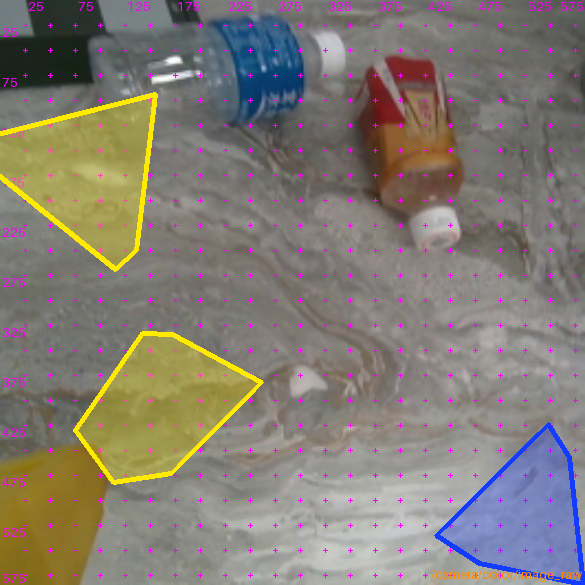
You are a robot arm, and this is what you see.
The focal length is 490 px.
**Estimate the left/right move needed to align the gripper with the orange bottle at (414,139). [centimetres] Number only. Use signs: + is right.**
4.3

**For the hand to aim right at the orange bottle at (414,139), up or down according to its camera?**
up

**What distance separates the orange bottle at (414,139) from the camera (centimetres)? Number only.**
30.5

